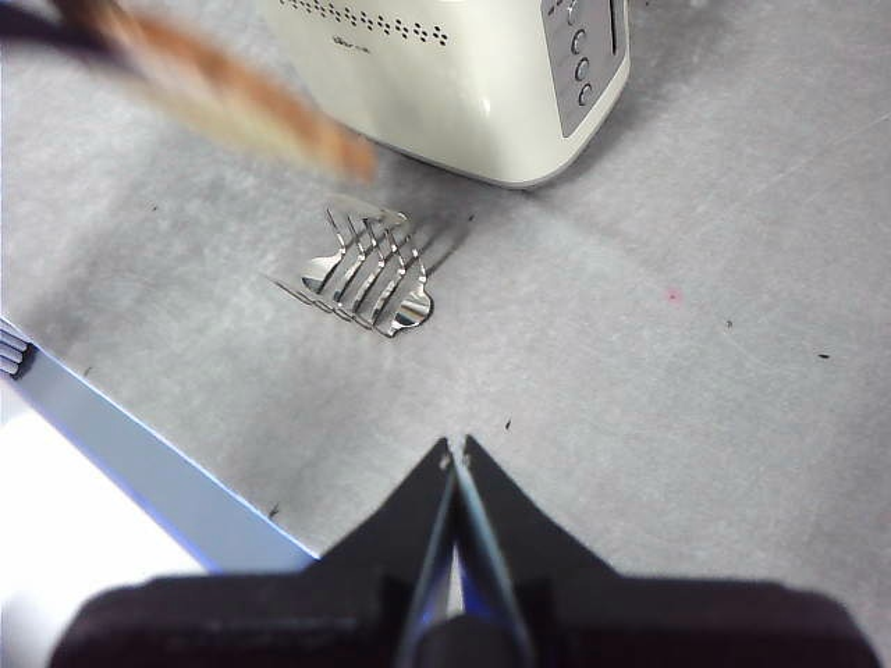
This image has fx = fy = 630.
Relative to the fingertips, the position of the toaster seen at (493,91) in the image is higher.
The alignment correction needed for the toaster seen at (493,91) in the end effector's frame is 2 cm right and 7 cm up.
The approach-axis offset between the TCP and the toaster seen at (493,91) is 29 cm.
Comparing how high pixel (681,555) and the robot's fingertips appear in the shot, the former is lower.
